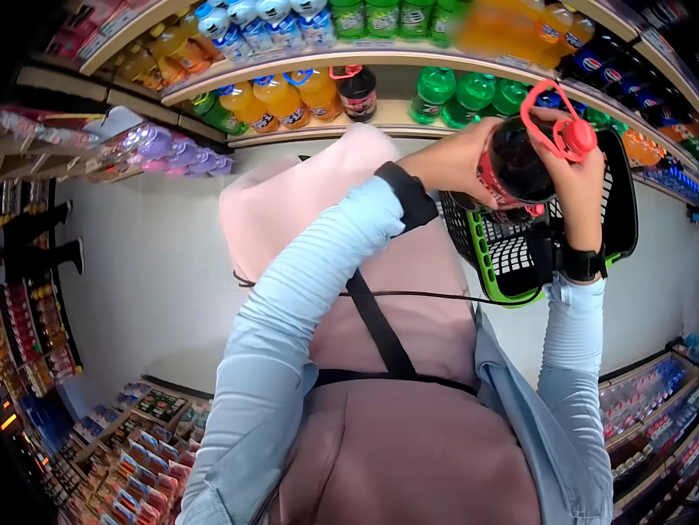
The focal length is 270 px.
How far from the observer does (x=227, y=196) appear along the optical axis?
51.5 centimetres

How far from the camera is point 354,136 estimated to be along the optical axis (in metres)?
0.48

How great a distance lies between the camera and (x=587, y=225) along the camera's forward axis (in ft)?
0.57

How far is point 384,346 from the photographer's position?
0.34 m

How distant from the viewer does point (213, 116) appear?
69.1 cm

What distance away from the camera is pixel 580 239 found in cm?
18.4

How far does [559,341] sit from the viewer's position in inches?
9.73

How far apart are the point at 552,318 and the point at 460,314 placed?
0.15m

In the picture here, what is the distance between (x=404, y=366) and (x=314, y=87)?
2.285 feet

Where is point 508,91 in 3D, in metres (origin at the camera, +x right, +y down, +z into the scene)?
(0.413, -0.465, 0.515)

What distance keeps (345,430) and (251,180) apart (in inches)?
20.16

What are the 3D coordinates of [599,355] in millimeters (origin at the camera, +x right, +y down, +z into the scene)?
(325, 123, 218)

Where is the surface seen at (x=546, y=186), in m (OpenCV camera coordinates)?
(0.211, -0.084, 0.225)

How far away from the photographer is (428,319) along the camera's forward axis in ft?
1.26

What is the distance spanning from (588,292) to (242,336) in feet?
1.16

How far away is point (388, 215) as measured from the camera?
257 millimetres
